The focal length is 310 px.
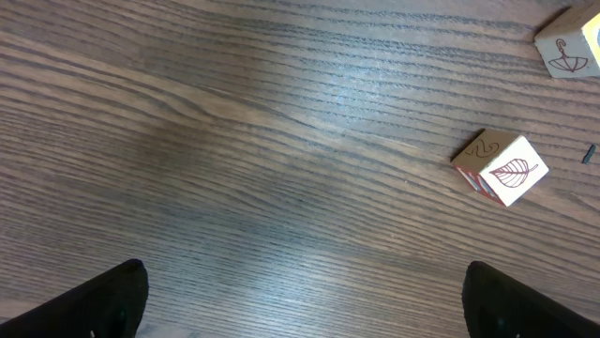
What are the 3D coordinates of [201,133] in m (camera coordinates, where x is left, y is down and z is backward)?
(0.059, -0.021, -0.178)

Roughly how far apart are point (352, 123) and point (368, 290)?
0.386ft

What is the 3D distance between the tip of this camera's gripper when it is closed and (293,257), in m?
0.110

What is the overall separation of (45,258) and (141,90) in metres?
0.124

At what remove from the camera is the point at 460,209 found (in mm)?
203

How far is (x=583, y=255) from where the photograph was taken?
22.0 cm

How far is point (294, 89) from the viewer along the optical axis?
0.579 ft

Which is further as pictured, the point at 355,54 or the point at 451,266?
the point at 451,266

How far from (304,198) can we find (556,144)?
0.553ft

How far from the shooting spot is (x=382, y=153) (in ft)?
0.621

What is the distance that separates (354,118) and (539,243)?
164 millimetres

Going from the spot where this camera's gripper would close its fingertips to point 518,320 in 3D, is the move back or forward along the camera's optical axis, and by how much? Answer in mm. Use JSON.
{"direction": "back", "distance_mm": 25}

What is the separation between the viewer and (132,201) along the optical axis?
18.5 centimetres

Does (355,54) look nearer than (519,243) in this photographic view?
Yes

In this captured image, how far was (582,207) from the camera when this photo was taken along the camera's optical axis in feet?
0.689

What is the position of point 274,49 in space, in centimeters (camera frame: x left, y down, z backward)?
(1.5, -6.7, -17.0)

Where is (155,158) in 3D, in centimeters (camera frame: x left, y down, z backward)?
(8.7, -0.7, -18.0)

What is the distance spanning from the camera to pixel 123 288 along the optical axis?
0.082 meters

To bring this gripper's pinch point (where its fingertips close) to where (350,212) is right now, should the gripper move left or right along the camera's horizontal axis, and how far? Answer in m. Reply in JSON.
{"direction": "right", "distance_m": 0.033}

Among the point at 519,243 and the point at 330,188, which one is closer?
the point at 330,188

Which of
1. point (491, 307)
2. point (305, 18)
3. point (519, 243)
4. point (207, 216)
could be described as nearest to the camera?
point (491, 307)

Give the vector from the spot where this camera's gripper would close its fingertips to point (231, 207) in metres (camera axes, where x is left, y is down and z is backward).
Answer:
(0.043, -0.010, -0.095)

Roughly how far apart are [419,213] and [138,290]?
16.9 centimetres

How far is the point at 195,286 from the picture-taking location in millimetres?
202

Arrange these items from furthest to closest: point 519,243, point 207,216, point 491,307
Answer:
point 519,243 → point 207,216 → point 491,307

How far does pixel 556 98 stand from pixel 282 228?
0.628ft

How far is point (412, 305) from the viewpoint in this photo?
219 millimetres
